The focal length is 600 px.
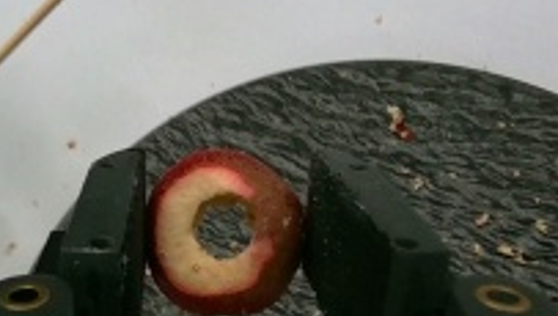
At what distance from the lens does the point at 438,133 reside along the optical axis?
20.2 cm

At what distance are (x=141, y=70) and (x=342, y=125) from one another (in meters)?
0.11

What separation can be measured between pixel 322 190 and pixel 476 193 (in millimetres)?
108

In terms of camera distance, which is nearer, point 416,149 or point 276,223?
point 276,223

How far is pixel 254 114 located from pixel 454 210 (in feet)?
0.25

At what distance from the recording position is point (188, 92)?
0.864 feet

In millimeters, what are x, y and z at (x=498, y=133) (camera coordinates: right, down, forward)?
(66, -8, 196)

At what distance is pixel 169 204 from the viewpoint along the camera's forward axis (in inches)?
3.88

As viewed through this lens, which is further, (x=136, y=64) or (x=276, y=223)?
(x=136, y=64)

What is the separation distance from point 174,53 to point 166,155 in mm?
78

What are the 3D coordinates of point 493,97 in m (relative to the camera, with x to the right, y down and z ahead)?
(0.066, -0.019, 0.200)

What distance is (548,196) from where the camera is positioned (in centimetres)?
18.3

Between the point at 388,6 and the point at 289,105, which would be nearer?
the point at 289,105

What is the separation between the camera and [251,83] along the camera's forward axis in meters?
0.23

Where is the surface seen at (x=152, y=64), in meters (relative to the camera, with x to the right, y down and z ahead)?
(-0.061, -0.045, 0.280)

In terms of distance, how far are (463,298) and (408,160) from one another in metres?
0.13

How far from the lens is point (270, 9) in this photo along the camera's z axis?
280 millimetres

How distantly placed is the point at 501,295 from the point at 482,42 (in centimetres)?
18.5

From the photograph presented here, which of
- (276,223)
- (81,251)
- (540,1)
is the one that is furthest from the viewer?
(540,1)

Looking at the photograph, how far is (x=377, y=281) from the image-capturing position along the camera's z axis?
76mm

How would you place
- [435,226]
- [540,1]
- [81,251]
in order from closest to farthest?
[81,251] → [435,226] → [540,1]

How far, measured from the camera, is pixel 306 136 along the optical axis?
21.4 cm

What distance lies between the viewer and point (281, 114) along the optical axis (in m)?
0.22
